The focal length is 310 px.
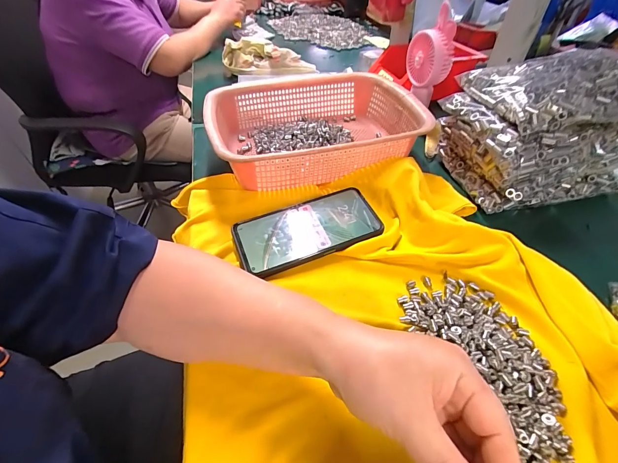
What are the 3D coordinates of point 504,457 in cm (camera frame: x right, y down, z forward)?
(9.2, 10.7, 14.5)

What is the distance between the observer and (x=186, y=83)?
3.853 ft

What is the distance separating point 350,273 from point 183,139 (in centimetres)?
93.3

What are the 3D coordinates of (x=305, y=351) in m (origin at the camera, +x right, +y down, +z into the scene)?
(-0.002, 0.077, 0.196)

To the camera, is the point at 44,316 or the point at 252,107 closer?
the point at 44,316

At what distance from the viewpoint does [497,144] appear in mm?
342

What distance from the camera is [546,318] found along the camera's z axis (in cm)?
28.9

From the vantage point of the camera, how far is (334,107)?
1.793 feet

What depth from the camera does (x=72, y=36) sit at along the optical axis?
767mm

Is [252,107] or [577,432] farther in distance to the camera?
[252,107]

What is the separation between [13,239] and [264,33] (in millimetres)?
1070

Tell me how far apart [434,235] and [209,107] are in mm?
336

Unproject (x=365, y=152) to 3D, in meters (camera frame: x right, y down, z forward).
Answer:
(0.071, -0.099, 0.386)

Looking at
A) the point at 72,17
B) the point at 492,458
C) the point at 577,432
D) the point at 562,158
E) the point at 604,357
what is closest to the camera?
the point at 492,458

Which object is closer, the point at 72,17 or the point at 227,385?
the point at 227,385

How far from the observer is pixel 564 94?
332 millimetres

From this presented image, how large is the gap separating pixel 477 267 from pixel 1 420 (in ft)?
1.229

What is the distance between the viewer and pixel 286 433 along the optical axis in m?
0.228

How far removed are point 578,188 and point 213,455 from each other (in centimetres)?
50.8

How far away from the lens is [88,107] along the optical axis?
895mm

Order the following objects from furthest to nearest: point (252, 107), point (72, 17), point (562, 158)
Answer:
1. point (72, 17)
2. point (252, 107)
3. point (562, 158)

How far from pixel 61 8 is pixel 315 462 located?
1.039 m

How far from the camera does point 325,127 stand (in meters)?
0.484
